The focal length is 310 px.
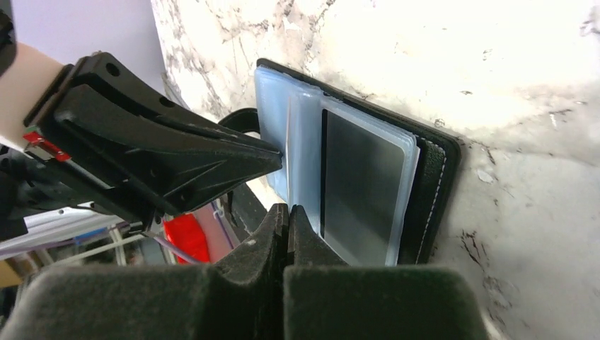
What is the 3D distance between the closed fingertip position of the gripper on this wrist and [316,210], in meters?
0.040

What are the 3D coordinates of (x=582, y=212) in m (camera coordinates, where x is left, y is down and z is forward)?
(-0.073, 0.011, 0.079)

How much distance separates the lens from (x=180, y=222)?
82.6 cm

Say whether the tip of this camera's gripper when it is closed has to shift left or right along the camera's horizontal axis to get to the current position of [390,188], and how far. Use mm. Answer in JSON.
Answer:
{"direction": "right", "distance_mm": 41}

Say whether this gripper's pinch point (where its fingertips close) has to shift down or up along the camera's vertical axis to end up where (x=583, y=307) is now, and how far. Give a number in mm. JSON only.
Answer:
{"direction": "down", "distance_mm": 19}

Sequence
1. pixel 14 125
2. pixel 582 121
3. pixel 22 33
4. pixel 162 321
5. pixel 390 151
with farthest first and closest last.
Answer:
1. pixel 22 33
2. pixel 14 125
3. pixel 390 151
4. pixel 582 121
5. pixel 162 321

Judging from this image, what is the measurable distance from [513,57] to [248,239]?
0.305ft

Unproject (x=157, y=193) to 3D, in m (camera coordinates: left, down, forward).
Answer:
(0.091, 0.014, 0.193)

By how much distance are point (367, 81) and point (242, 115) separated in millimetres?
135

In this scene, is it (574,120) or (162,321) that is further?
(574,120)

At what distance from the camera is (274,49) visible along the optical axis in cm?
19.6

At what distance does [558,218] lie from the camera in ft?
0.276

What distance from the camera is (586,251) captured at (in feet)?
0.265

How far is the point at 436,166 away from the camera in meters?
0.105

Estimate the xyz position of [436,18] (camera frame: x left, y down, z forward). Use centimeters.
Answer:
(-4.3, -4.9, 9.8)

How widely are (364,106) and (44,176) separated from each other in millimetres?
189

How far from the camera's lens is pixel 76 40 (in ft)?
1.747

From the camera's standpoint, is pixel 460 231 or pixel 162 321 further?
pixel 460 231

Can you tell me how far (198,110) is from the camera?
448 millimetres

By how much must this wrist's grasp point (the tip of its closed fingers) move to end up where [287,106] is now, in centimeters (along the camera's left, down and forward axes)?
(0.3, -5.6, 2.9)

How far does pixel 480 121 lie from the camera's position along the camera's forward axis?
9.5 cm

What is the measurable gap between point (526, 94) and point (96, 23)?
66.4 cm

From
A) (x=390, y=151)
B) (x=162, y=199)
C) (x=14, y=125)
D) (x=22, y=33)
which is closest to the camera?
(x=390, y=151)

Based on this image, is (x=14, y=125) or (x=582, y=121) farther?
(x=14, y=125)

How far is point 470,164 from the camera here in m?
0.102

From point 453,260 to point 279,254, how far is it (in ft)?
0.241

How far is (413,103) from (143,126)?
0.137m
